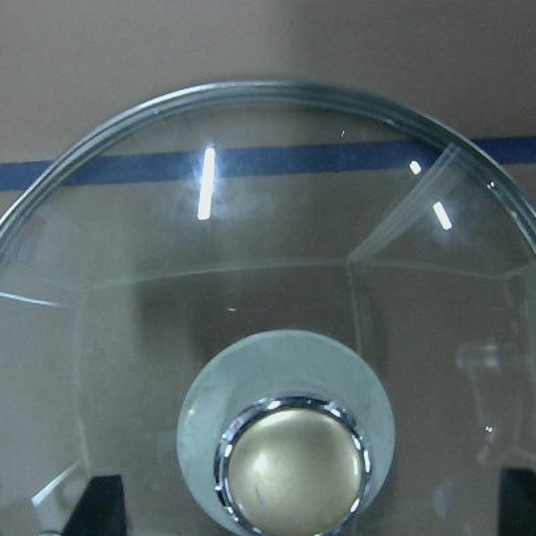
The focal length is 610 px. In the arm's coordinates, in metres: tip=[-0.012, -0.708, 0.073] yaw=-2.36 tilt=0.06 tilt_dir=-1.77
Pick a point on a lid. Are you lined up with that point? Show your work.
Lid: pixel (274, 305)
Where the gripper would land: (303, 479)
Gap right in the picture ~ -0.002 m
Gap up in the picture ~ 0.039 m
Picture right, in the arm's axes = (cos(yaw), sin(yaw)) = (cos(-2.36), sin(-2.36)) = (-0.710, -0.704)
Picture up, in the arm's axes = (-sin(yaw), cos(yaw)) = (0.704, -0.710)
Move = gap right * picture right + gap up * picture up = -0.002 * (-0.710, -0.704) + 0.039 * (0.704, -0.710) = (0.029, -0.026) m
Target = tip + move = (-0.012, -0.708) + (0.029, -0.026) = (0.017, -0.734) m
Distance to move = sqrt(0.029**2 + (-0.026)**2) = 0.039 m
Lined up (within 0.02 m)? 0.039 >= 0.02, so no
